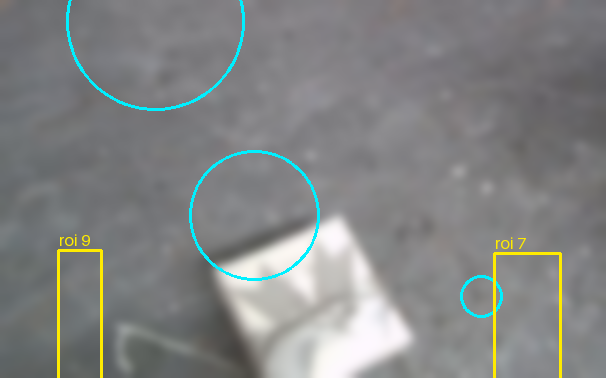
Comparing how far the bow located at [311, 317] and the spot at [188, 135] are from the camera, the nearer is the bow located at [311, 317].
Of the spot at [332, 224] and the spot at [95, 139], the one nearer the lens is the spot at [332, 224].
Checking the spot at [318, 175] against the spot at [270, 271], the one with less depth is the spot at [270, 271].
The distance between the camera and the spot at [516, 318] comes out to 9.4 inches.
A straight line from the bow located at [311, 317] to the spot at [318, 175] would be 4.7 inches long.
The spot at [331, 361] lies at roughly 7.0 inches from the camera.
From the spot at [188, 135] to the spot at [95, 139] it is 2.2 inches.
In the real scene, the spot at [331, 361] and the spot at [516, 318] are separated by 5.4 inches, point to point.
